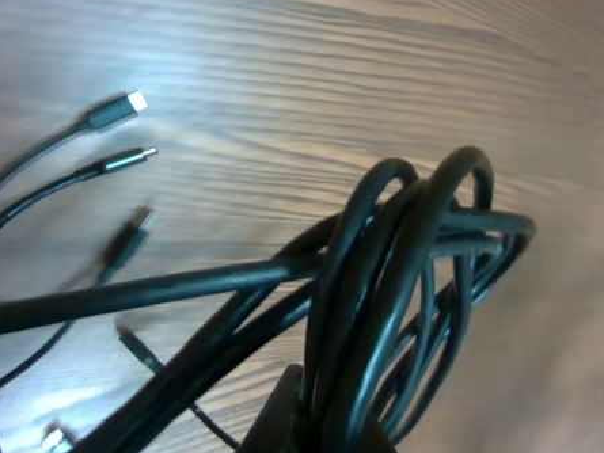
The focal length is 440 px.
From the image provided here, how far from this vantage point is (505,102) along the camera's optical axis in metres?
0.40

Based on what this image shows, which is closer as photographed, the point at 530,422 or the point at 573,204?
the point at 573,204

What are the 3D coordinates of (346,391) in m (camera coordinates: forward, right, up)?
(0.069, 0.007, -0.026)

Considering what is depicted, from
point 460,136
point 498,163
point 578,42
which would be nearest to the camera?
point 460,136

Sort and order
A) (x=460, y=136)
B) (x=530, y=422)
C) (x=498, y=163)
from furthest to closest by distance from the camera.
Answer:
1. (x=530, y=422)
2. (x=498, y=163)
3. (x=460, y=136)

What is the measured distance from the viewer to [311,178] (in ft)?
1.04

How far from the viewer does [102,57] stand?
0.798 ft

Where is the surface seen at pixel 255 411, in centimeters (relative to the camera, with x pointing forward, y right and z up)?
(33.1, -3.4, -13.9)

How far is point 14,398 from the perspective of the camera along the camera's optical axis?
9.91 inches

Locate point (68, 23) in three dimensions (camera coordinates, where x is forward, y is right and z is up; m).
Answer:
(0.233, -0.120, 0.105)

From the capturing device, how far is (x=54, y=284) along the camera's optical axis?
0.827 feet

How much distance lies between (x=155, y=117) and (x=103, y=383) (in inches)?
6.46

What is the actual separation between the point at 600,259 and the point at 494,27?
342 millimetres

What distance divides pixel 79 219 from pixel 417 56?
10.54 inches

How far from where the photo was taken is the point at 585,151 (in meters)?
0.48

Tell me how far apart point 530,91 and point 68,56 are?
1.278 feet

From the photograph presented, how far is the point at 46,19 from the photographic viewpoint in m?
0.23

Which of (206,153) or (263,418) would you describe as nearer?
(263,418)

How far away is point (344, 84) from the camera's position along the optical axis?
12.50 inches

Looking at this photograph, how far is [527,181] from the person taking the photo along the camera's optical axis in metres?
0.44

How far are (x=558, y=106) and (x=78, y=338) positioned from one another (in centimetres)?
47.4

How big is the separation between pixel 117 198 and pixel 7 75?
7.9 centimetres

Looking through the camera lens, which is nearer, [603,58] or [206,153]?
[206,153]
